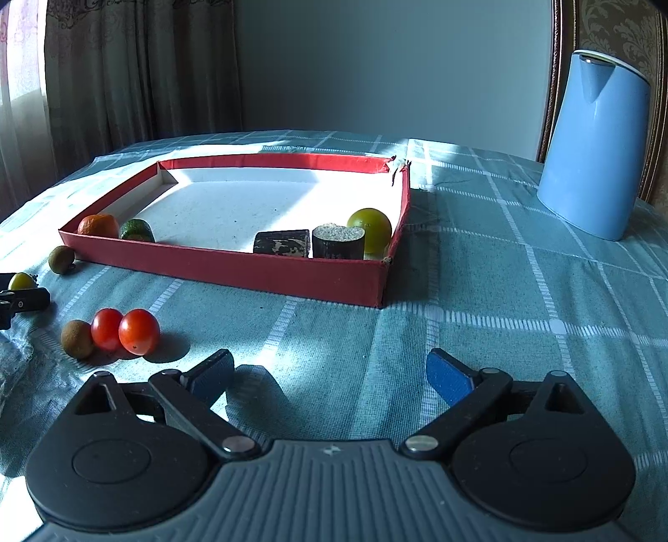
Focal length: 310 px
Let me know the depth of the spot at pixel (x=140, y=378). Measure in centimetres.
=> Close to 14.6 centimetres.
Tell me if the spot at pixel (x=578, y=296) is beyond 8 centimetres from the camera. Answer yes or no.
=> yes
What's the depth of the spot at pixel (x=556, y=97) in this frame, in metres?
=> That's 0.581 metres.
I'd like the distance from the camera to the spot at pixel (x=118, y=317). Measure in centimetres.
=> The spot at pixel (x=118, y=317) sits about 15.9 centimetres away.
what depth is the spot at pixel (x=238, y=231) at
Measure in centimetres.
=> It's roughly 26.5 centimetres from the lens.
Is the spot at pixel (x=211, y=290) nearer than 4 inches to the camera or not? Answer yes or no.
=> no
